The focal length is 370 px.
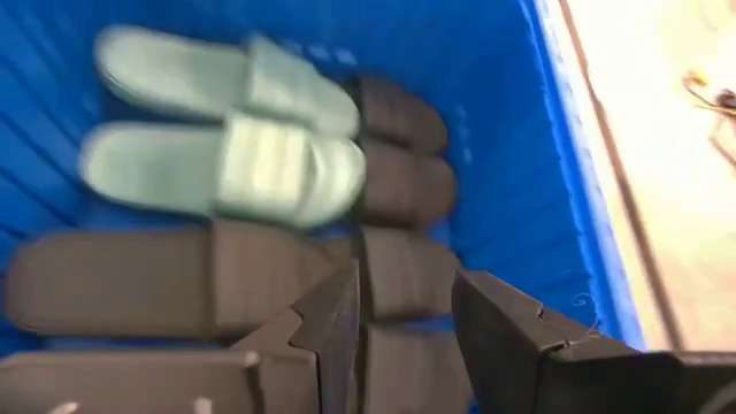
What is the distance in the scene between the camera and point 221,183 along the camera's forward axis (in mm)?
316

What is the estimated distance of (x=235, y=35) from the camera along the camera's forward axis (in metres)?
0.41

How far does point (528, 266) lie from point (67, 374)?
0.34 meters

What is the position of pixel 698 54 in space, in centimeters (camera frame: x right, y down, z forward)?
(218.9, -102.2, 244.9)

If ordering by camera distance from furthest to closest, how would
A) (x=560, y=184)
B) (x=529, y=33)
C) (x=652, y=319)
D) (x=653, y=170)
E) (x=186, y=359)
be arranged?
(x=653, y=170)
(x=652, y=319)
(x=529, y=33)
(x=560, y=184)
(x=186, y=359)

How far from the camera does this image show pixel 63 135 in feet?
1.02

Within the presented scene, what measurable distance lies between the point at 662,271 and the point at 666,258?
84mm

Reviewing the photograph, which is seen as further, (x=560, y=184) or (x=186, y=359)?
(x=560, y=184)

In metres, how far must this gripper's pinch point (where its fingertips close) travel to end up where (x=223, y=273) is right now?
0.21

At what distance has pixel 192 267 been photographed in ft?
0.99

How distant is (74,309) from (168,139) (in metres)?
0.17

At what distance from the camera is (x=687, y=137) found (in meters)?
2.07

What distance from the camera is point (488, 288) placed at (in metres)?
0.08

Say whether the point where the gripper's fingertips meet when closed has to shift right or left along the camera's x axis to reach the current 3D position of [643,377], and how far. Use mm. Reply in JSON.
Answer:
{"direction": "right", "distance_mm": 19}

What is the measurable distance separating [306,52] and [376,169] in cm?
17.2

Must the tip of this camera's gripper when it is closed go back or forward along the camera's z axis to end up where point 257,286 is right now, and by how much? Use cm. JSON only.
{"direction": "forward", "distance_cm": 17.7}

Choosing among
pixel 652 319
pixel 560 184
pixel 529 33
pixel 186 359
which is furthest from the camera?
pixel 652 319

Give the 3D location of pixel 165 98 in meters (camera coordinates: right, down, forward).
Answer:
(-0.196, -0.106, 0.356)

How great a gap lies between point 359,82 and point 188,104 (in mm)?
188

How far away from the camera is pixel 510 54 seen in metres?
0.38

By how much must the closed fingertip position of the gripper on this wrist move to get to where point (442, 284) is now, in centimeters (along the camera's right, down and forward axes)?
(6.6, 6.0, 27.8)

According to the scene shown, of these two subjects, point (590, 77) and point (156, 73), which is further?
point (590, 77)

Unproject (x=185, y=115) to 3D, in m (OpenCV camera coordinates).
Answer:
(-0.183, -0.093, 0.370)

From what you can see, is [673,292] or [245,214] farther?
[673,292]

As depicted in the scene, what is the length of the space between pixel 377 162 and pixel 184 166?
7.50 inches

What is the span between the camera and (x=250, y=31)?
0.41m

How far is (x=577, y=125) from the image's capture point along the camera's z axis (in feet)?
0.99
